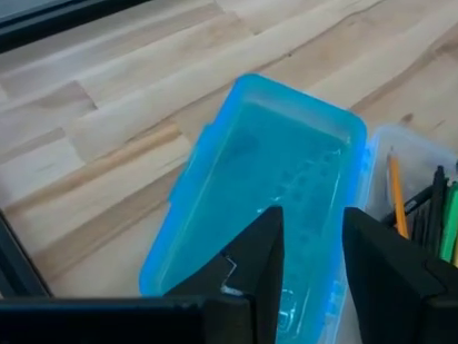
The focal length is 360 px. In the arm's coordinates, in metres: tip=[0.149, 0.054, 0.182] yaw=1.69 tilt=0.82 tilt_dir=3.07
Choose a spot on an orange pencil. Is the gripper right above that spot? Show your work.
Orange pencil: at (392, 161)
Spot straight below the gripper: (244, 293)
Error right in the image ~ 0.138 m
Error up in the image ~ 0.123 m
Image right, in the arm's axes = (cos(yaw), sin(yaw)) = (cos(1.69), sin(1.69)) = (-0.119, 0.993)
Image up, in the arm's axes = (-sin(yaw), cos(yaw)) = (-0.993, -0.119)
Move = error right * image right + error up * image up = 0.138 * (-0.119, 0.993) + 0.123 * (-0.993, -0.119) = (-0.139, 0.122) m
Target = tip + move = (0.149, 0.054) + (-0.139, 0.122) = (0.010, 0.176) m
Length of the move = sqrt((-0.139)**2 + 0.122**2) = 0.185 m
Lined up (within 0.02 m)? 0.185 >= 0.02, so no
